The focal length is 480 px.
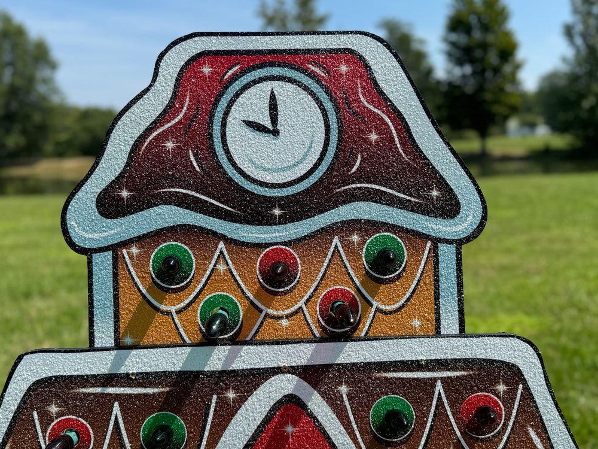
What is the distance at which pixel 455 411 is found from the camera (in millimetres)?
1235

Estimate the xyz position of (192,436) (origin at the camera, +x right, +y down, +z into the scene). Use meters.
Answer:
(-0.27, 0.53, 1.21)

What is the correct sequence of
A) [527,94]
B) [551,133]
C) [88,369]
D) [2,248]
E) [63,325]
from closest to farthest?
[88,369] < [63,325] < [2,248] < [527,94] < [551,133]

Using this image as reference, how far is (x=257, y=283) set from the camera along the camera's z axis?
1.26 m

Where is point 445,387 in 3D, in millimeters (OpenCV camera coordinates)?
(376, 416, 1244)

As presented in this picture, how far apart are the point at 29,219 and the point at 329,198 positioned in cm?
910

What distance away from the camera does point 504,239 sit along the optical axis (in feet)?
20.8

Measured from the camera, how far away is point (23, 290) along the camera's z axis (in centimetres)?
447

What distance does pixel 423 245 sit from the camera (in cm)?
129

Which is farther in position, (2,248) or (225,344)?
(2,248)

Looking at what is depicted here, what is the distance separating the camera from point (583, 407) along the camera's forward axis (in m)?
2.53

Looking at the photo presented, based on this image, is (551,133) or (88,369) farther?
(551,133)

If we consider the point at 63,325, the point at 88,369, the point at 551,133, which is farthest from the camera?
the point at 551,133

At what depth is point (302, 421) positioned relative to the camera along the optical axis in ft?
4.05

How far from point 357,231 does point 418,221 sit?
165 millimetres

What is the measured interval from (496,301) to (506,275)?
0.83 meters

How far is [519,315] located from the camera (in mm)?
3765

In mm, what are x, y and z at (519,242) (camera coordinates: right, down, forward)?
(2776, 221, 6108)

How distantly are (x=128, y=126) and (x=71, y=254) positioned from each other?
553 centimetres

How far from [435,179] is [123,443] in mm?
1050

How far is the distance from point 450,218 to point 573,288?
143 inches

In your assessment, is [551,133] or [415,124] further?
[551,133]

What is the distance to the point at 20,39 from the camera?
101ft
